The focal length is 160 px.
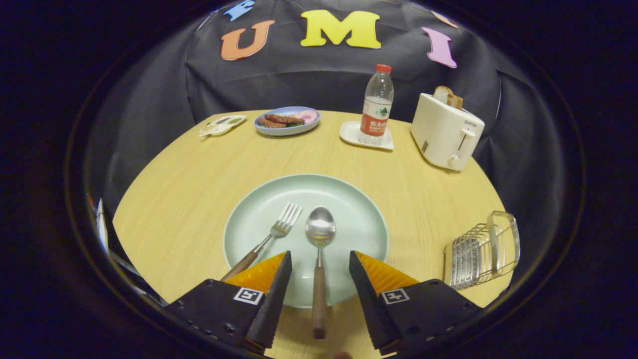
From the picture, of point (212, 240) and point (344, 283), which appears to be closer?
point (344, 283)

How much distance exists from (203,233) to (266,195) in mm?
131

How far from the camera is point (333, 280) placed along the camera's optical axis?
0.482 feet

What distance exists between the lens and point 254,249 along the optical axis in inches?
6.24

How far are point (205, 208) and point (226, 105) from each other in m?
0.761

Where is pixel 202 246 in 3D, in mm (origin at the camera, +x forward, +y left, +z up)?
(167, 180, -108)

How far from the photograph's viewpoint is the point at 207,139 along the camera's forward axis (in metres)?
0.419

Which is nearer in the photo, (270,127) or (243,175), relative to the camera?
(243,175)

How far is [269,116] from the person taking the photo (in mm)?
427

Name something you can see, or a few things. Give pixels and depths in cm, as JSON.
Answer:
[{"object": "cream toaster", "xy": [445, 132], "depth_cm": 24.5}, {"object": "round pale-green plate", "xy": [349, 199], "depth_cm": 23.0}, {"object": "small white square dish", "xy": [351, 135], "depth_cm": 39.9}, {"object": "matching wooden handle", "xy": [244, 263], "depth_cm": 13.5}, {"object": "red cap", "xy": [384, 69], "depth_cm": 21.7}, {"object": "light wooden table", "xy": [189, 164], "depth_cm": 31.6}]

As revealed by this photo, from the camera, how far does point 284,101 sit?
636 mm

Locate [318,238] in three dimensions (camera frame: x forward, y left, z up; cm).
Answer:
(18.4, 0.6, -7.7)

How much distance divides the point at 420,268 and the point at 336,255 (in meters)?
0.117

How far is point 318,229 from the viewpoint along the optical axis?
19.2 cm

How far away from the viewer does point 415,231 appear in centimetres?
19.8

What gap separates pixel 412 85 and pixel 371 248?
71.2cm

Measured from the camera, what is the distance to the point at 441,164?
297mm

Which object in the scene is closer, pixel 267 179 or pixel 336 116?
pixel 267 179
